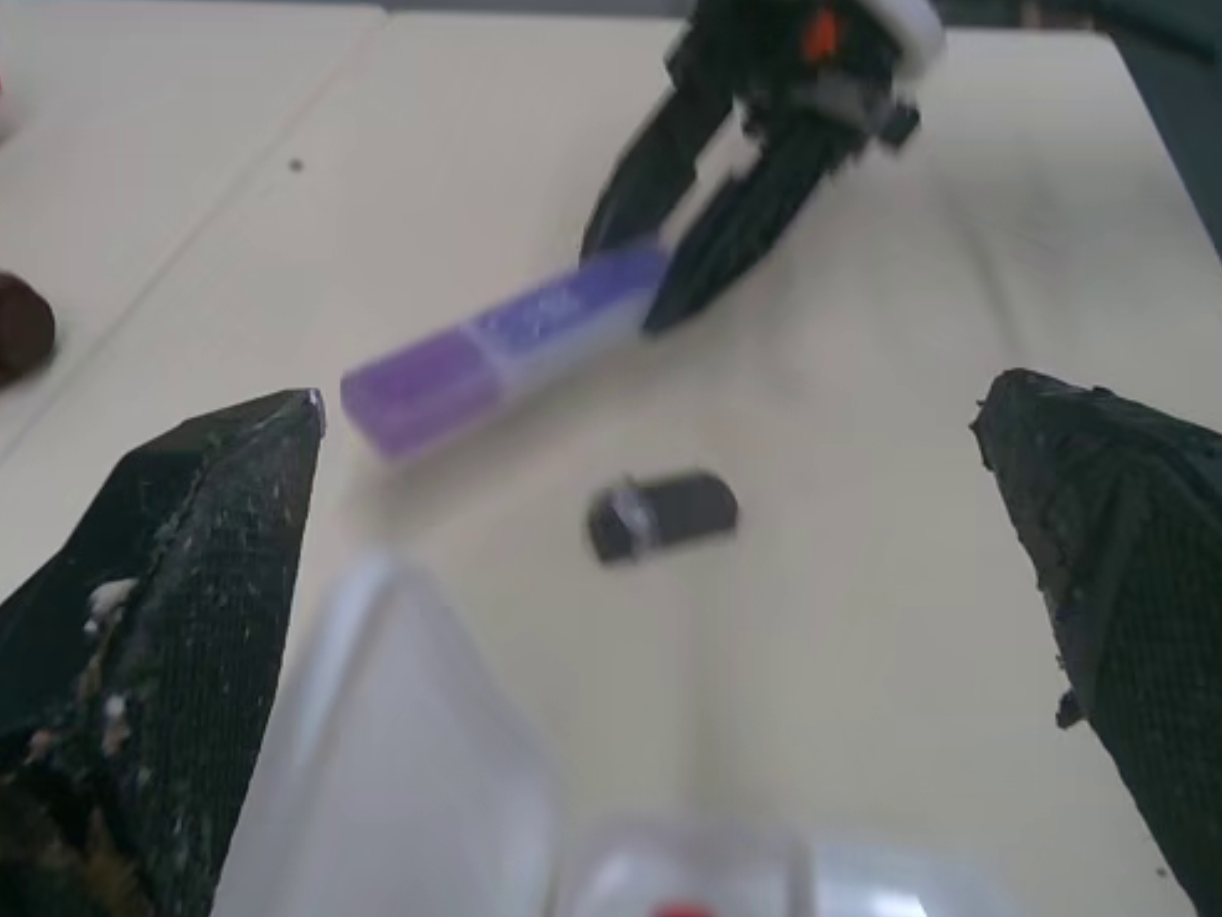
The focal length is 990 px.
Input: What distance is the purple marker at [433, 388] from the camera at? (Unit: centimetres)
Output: 28.0
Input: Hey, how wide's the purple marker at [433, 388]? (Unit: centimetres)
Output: 2.6
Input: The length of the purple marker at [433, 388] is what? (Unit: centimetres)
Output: 10.1
